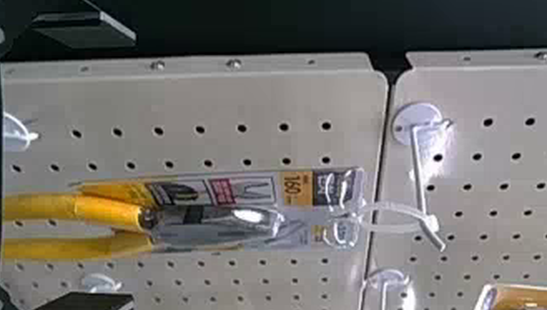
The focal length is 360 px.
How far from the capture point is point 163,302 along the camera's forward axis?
395mm

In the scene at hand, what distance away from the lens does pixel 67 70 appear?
246 millimetres

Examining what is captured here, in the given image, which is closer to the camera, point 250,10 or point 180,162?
point 250,10

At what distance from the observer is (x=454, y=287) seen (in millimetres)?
335

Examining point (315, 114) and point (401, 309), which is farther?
point (401, 309)

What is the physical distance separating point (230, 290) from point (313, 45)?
264 millimetres

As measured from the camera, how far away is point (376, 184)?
0.884 ft

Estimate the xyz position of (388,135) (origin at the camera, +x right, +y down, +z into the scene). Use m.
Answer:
(0.080, -0.013, 0.245)

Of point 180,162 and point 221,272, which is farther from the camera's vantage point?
point 221,272

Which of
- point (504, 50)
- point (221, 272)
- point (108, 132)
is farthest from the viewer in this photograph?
point (221, 272)

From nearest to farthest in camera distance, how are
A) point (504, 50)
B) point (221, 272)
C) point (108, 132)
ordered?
point (504, 50)
point (108, 132)
point (221, 272)

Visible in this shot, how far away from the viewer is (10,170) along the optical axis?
0.29 metres

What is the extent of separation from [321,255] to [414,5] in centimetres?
22.0

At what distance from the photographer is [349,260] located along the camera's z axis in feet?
1.07

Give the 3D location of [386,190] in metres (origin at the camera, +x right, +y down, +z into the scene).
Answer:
(0.088, 0.028, 0.271)

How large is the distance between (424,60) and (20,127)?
10.81 inches

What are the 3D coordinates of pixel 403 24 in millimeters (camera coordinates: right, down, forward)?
(80, -80, 218)

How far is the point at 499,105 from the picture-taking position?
0.22m

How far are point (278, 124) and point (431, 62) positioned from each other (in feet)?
0.34

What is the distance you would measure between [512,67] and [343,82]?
0.10 meters

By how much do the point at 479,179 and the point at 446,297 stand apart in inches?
6.23

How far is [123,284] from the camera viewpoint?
380 mm

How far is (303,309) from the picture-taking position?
38.3 cm
